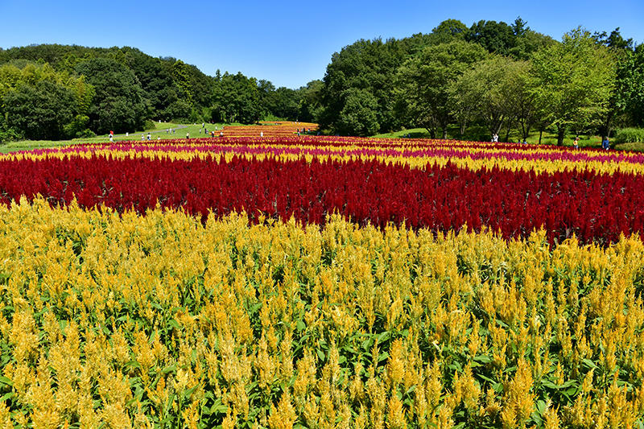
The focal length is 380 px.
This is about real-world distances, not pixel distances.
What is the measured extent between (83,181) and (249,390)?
8414 millimetres

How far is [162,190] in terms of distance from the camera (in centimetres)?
713

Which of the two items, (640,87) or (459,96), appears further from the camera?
(459,96)

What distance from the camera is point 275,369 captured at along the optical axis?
7.77 ft

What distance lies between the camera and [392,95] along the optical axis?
68.2 metres

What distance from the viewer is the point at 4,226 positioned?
536 cm

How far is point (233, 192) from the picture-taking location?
6469 mm

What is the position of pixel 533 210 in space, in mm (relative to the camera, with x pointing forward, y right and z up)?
(5184, 2875, 55)

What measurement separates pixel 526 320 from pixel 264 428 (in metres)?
2.22

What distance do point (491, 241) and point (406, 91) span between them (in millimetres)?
50688

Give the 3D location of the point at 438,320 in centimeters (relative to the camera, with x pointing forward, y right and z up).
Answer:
(274, 84, -76)

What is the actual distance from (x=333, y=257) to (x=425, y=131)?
60107mm

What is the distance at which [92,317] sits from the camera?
10.5 ft

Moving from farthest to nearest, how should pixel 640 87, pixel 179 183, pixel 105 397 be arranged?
pixel 640 87 → pixel 179 183 → pixel 105 397

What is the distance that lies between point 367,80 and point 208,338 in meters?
74.3

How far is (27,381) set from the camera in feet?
7.50

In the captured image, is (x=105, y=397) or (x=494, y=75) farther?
(x=494, y=75)

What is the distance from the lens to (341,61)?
252 feet

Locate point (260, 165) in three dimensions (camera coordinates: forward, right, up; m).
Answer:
(9.71, -1.57, 1.25)

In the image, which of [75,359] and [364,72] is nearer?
[75,359]

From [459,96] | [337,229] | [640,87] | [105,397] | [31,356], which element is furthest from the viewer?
[459,96]

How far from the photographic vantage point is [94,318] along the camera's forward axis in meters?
3.21

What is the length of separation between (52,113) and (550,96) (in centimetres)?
6237
